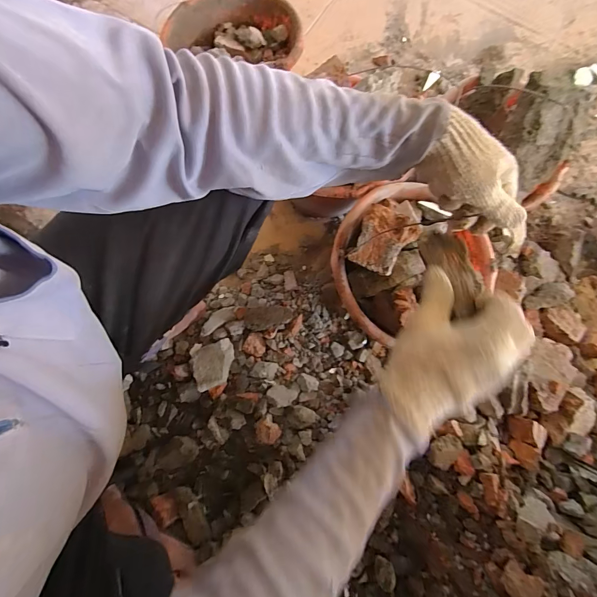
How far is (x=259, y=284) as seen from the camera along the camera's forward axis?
0.65 metres

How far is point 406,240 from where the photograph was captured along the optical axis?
504mm

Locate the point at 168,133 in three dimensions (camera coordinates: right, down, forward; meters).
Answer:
(-0.091, -0.116, 0.236)

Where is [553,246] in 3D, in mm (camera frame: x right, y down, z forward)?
(487, -101, 670)

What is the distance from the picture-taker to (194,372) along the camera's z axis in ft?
1.95

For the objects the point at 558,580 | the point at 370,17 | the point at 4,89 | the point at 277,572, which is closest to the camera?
the point at 4,89

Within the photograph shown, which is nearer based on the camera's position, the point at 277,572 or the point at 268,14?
the point at 277,572

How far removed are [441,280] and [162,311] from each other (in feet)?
0.96

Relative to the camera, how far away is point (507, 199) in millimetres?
322

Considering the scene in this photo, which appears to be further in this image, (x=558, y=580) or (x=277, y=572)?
(x=558, y=580)

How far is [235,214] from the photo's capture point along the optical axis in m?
0.33

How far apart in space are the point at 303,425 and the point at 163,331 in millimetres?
289

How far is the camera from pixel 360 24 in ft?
2.51

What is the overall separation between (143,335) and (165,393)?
26.8 cm

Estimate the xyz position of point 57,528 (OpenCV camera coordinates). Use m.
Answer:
(-0.173, 0.162, 0.267)

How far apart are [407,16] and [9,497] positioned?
1048mm

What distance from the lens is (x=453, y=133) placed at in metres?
0.28

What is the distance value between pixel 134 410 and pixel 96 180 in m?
0.48

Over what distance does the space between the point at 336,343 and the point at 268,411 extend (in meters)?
0.16

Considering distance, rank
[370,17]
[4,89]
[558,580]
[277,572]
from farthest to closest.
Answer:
[370,17]
[558,580]
[277,572]
[4,89]

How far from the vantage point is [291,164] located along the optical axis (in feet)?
0.96

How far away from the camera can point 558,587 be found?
0.50 meters

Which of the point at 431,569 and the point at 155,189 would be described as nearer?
the point at 155,189
